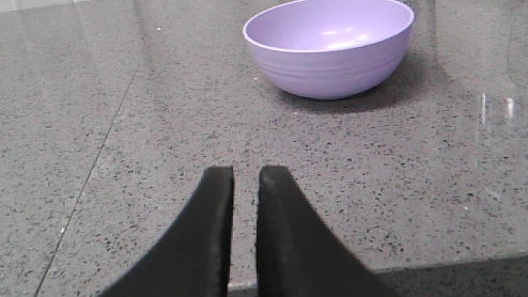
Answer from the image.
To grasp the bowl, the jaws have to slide right.
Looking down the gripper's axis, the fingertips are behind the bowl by 244 mm.
